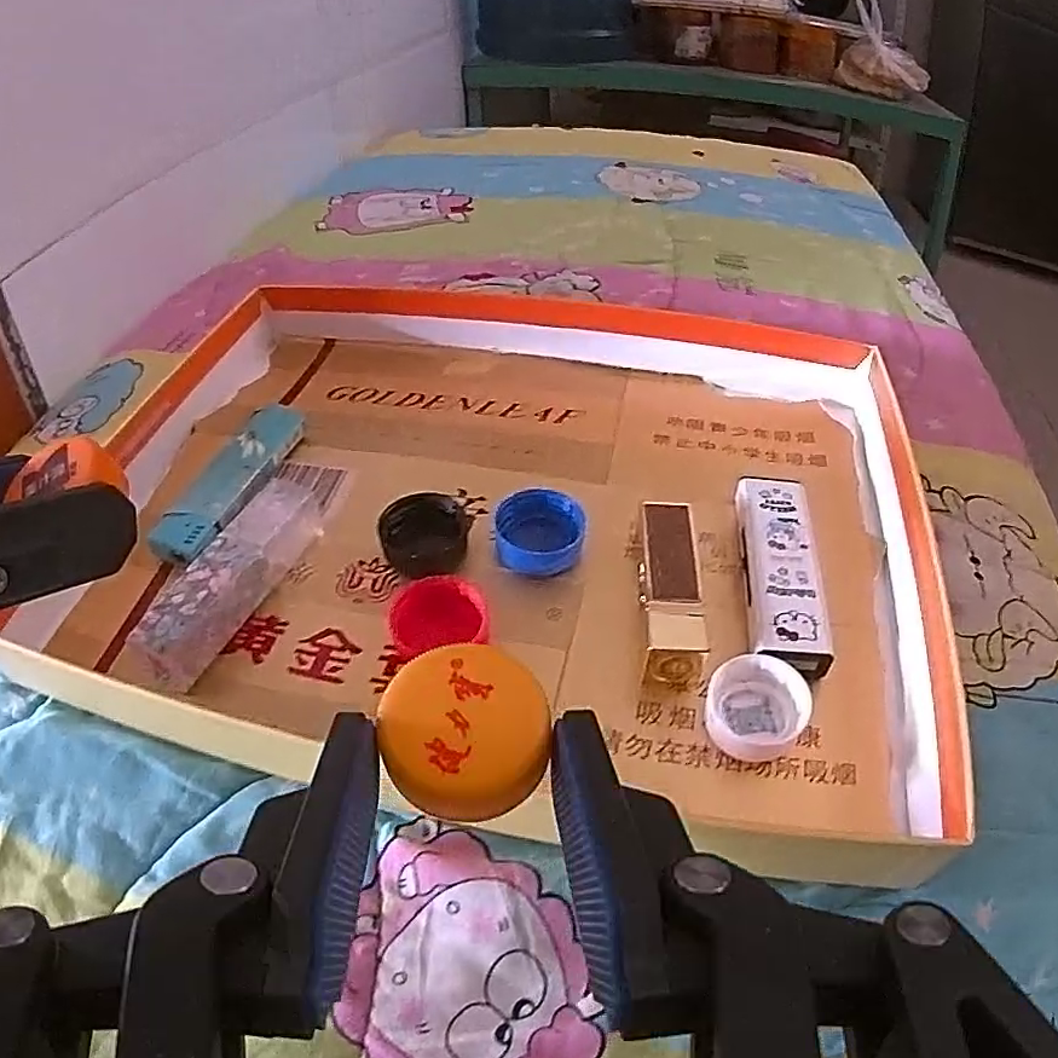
Turn this picture upside down. Is the yellow-orange cap located at (x=466, y=720) then on the right or left of the white cap located at (x=755, y=703)? Answer: Right.
Horizontally in the camera view, the space between the white cap located at (x=755, y=703) and the yellow-orange cap located at (x=466, y=720) lies on which side of the yellow-orange cap located at (x=466, y=720), right or left? Answer: Right.
